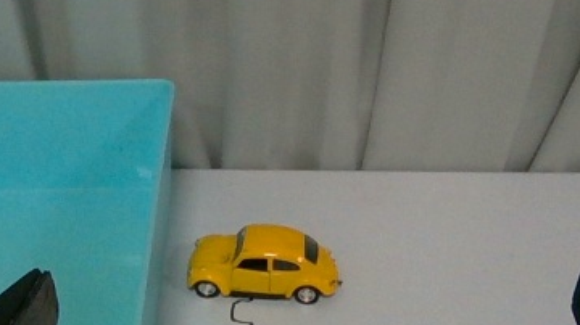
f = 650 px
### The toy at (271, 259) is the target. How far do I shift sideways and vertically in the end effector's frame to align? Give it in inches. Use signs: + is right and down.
[0.3, 8.6]

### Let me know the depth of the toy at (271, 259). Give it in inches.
17.2

